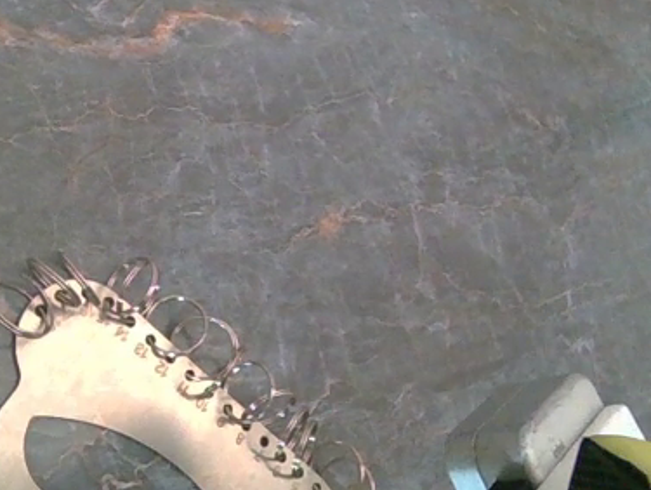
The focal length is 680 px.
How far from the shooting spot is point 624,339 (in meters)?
0.475

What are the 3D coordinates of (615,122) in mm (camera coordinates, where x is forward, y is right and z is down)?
(564, 223, -96)

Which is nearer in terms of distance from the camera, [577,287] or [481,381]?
[481,381]

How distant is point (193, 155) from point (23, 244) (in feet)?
0.272

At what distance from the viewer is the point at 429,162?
1.258ft

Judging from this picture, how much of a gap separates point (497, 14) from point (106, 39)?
0.312 metres

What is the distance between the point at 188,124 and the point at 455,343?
0.175 meters

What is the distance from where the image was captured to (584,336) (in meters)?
0.442

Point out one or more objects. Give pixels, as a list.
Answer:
- keyring (115, 393)

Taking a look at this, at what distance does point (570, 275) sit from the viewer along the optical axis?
45.1cm

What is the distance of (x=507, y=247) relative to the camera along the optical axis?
16.24 inches

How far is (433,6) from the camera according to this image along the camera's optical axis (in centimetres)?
43.0

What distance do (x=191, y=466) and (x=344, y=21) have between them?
0.242 m

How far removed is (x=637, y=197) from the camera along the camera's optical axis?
552mm

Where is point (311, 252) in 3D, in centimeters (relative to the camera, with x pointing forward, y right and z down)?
(30.6, -0.7, 0.3)

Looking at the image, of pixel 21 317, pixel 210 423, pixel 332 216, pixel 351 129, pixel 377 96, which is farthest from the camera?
pixel 377 96

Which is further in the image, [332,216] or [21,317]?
[332,216]

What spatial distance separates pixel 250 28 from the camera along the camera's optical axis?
316mm
